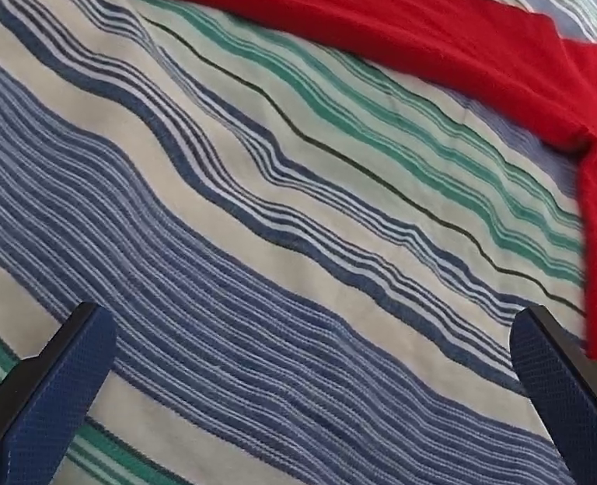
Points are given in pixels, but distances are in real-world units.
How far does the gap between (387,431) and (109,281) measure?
0.287 feet

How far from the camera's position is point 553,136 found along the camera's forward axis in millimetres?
257

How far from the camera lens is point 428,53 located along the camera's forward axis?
0.232m

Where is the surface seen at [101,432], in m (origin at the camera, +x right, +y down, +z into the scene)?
(-0.045, 0.046, 0.100)

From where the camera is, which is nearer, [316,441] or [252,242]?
[316,441]

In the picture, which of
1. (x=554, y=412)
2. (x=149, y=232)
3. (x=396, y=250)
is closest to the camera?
(x=554, y=412)

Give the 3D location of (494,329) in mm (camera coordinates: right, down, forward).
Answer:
(72, 34, 166)

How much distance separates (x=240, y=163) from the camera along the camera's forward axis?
0.165 meters

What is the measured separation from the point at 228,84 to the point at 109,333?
11.9 cm

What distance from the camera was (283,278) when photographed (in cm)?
14.6

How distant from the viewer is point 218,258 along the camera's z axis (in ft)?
0.463

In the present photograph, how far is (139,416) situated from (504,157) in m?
0.202

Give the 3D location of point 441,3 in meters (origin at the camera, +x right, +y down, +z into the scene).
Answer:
(0.093, -0.152, 0.274)

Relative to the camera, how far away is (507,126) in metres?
0.243

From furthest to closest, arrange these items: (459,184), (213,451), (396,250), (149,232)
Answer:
1. (459,184)
2. (396,250)
3. (149,232)
4. (213,451)

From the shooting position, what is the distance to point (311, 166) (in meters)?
0.178

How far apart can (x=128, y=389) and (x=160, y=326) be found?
0.79 inches

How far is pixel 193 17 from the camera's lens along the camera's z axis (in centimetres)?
19.9

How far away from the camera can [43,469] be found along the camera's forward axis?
71 mm

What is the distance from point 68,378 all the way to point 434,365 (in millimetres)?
110

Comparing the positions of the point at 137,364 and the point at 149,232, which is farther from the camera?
the point at 149,232

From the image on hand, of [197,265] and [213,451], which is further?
[197,265]

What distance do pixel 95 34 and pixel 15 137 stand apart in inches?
2.44
